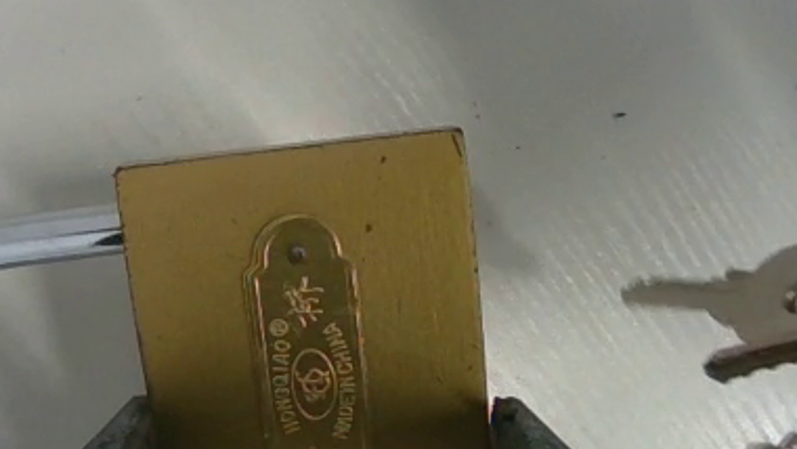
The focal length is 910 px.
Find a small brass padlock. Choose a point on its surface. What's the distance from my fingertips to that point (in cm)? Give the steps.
Where the fingertips would meet: pixel (333, 417), depth ~ 14.9 cm
Small brass padlock: pixel (303, 267), depth ~ 13.0 cm
Ahead = object depth - fingertip depth = 13.0 - 14.9 = -1.9 cm
Right of the fingertips ~ -0.4 cm
Down from the fingertips ~ -2.4 cm
Total distance = sqrt(ahead**2 + right**2 + down**2) = sqrt((-1.9)**2 + (-0.4)**2 + (-2.4)**2) = 3.1 cm
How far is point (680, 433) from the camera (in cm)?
20.9
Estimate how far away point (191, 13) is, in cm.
16.3
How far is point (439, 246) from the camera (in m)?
0.132
